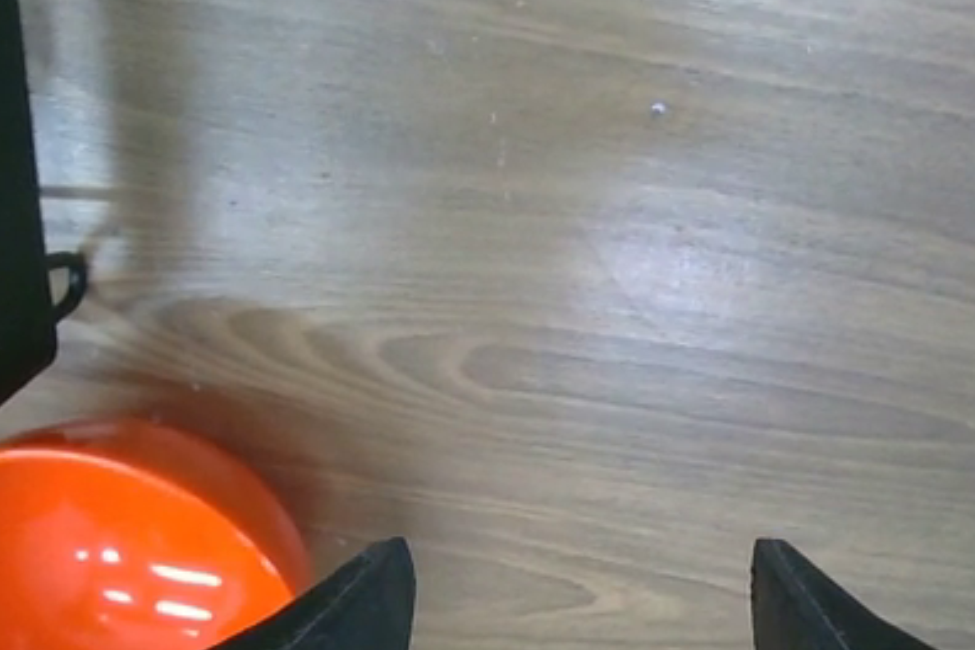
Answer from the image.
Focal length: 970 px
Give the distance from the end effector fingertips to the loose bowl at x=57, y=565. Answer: About 19.9 centimetres.
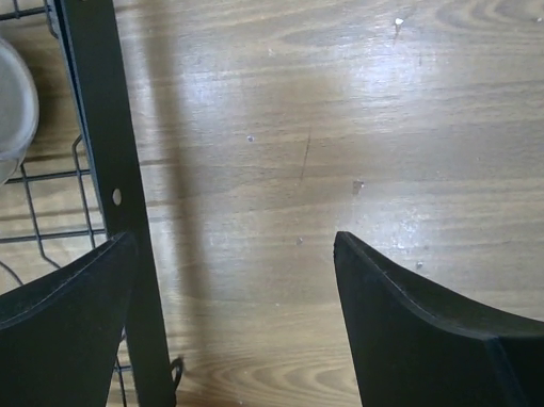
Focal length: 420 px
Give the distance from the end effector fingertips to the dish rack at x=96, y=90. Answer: About 9.8 centimetres.
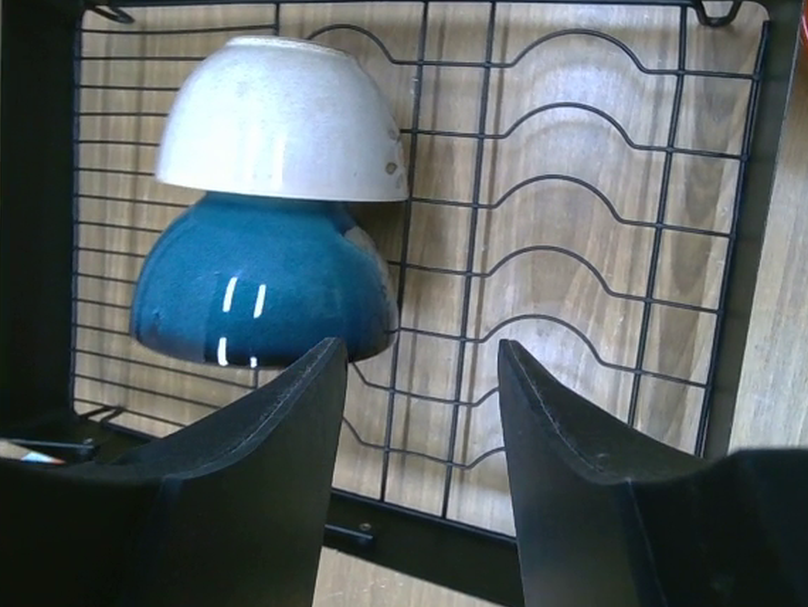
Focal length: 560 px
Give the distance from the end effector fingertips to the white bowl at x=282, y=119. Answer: About 12.0 centimetres.
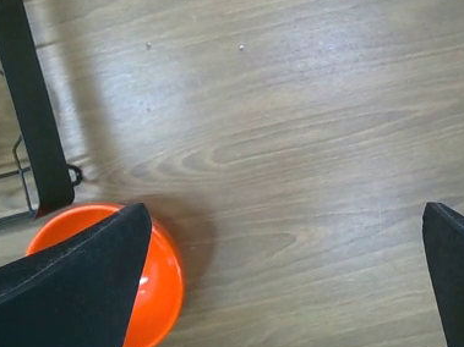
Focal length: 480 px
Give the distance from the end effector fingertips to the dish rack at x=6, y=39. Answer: About 26.5 centimetres.
